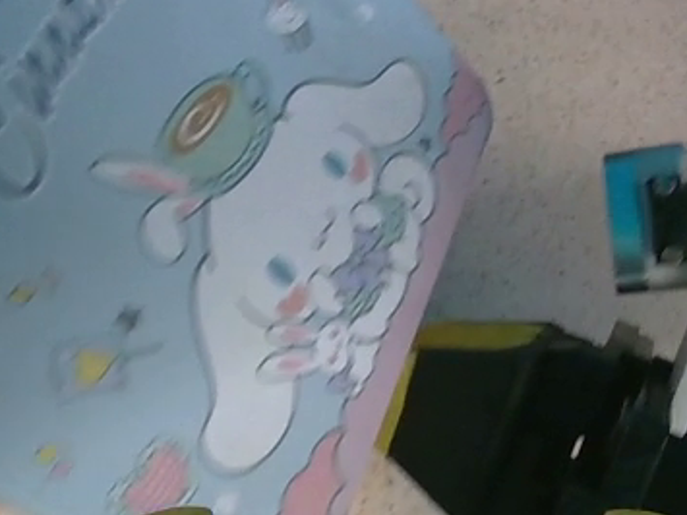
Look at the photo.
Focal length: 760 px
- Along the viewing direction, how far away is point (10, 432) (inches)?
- About 5.7 inches from the camera.
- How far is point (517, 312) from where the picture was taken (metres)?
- Somewhere near 0.356 metres.
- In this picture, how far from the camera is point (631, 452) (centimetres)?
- Close to 17.8 centimetres.
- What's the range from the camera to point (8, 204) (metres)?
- Close to 0.151 metres.
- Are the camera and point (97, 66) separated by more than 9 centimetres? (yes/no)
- Yes.
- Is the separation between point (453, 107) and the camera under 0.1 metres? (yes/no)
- No.
